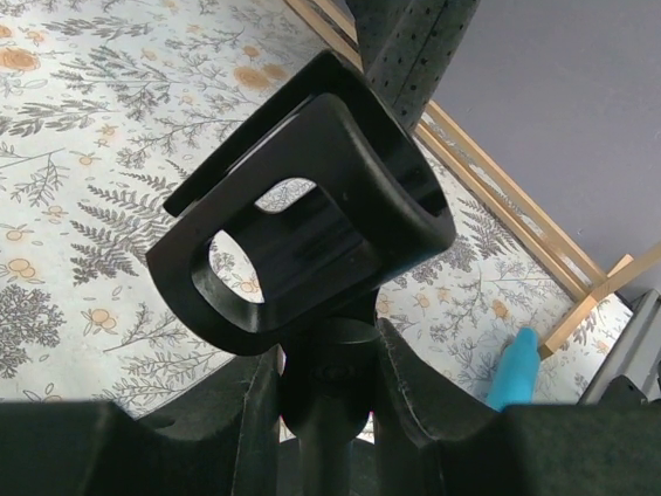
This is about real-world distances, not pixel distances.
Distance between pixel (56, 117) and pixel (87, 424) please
44.2 cm
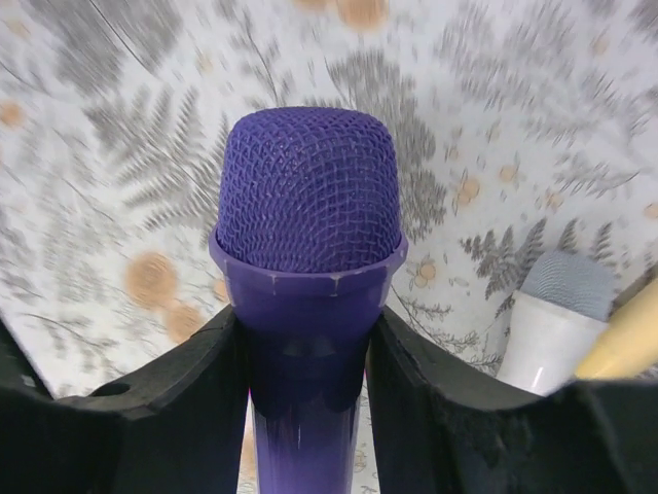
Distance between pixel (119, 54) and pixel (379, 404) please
32.7 cm
